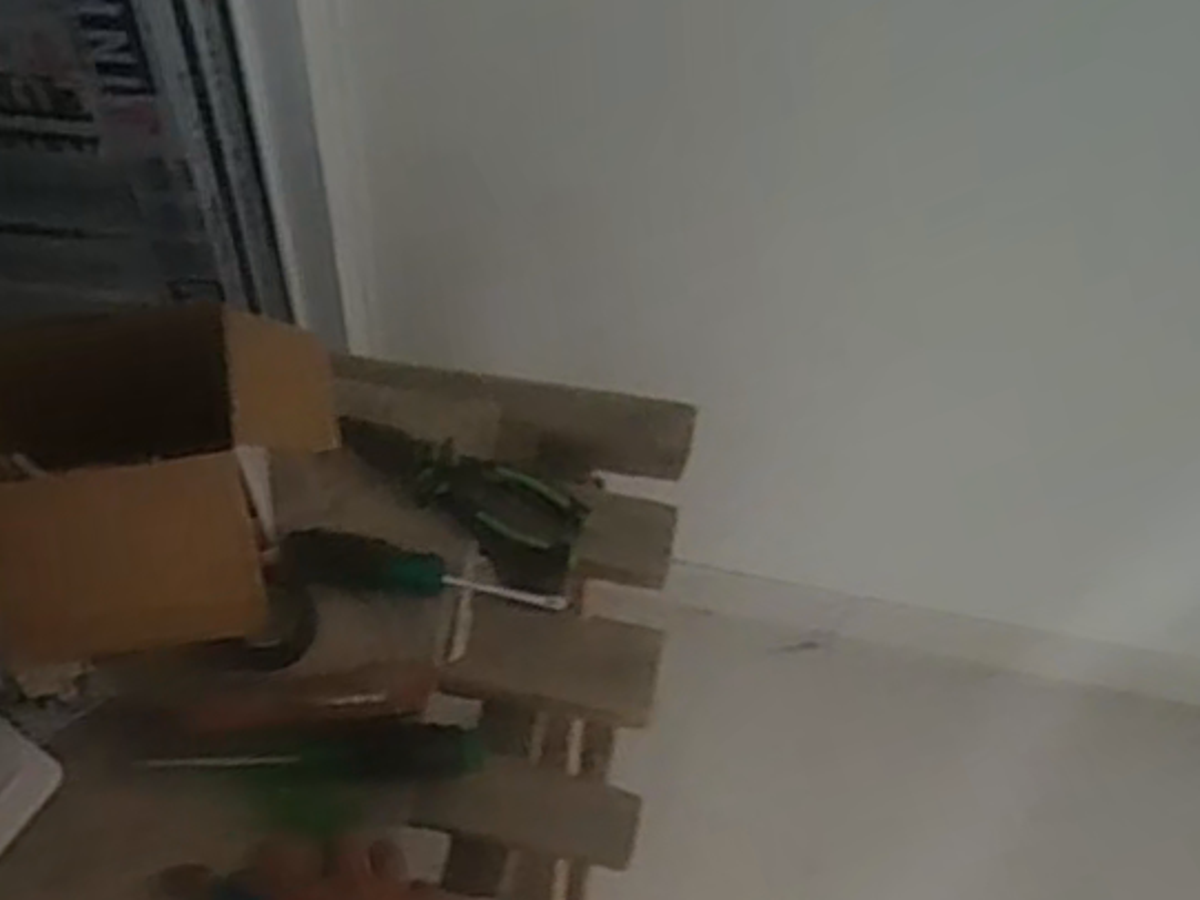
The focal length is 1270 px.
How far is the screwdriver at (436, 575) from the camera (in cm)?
77.9
